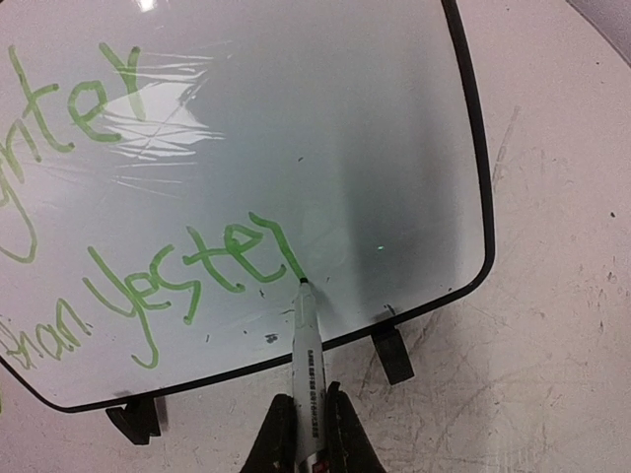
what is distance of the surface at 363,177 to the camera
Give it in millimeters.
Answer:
131 mm
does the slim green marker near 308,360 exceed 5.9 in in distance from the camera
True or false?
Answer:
false
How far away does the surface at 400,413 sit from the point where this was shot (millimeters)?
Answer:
158 mm
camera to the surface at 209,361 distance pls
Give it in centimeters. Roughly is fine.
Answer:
16 cm
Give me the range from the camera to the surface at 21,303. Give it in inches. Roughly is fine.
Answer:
5 in
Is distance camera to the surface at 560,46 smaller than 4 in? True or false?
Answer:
false
